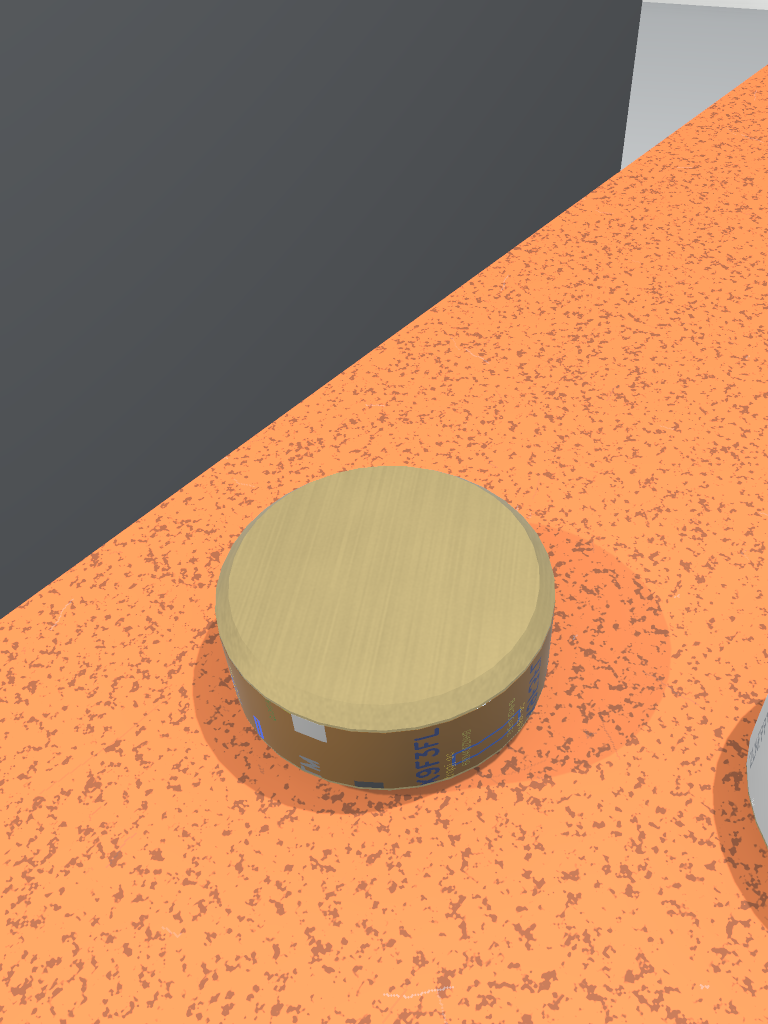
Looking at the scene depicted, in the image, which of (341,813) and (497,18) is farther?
(497,18)

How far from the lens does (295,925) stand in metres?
0.215

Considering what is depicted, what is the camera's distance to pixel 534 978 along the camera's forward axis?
20.4 cm

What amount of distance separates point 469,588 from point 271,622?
0.159ft

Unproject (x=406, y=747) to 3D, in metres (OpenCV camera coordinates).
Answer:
(0.005, 0.053, 0.218)

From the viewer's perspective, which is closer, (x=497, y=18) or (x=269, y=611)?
(x=269, y=611)

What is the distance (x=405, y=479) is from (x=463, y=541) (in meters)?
0.028

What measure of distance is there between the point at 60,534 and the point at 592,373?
421 mm

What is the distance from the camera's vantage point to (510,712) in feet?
0.752

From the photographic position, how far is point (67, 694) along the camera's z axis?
0.261 m

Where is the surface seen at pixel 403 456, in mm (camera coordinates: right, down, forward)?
(6, -18, 320)

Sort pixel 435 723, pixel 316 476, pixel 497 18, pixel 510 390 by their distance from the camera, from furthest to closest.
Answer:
pixel 497 18 → pixel 510 390 → pixel 316 476 → pixel 435 723

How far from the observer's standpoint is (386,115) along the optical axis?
2.298ft

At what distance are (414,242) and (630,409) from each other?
1.658 feet

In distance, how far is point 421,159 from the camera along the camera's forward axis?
29.68 inches

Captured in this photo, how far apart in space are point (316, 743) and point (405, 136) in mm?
607

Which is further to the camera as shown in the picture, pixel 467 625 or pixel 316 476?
pixel 316 476

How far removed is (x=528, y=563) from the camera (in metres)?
0.239

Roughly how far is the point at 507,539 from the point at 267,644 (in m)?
0.066

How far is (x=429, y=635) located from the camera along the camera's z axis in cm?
22.5

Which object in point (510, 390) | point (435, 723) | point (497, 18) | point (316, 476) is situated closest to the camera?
point (435, 723)

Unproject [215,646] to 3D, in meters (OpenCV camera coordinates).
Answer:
(-0.047, 0.038, 0.270)

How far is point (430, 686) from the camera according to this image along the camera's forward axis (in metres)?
0.215
